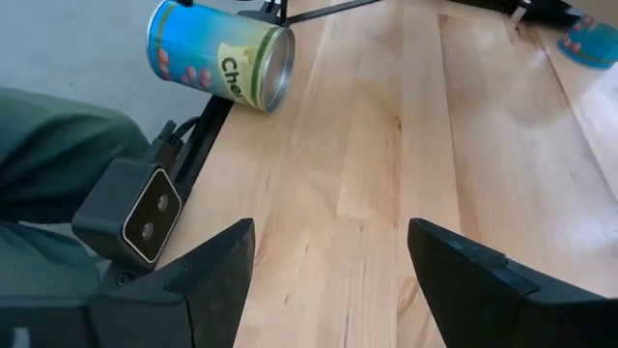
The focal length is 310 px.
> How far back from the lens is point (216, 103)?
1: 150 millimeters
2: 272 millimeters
2
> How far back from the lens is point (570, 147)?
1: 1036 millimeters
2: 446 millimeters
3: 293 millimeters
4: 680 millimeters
3
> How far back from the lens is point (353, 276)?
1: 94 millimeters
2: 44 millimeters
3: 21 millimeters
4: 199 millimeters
4
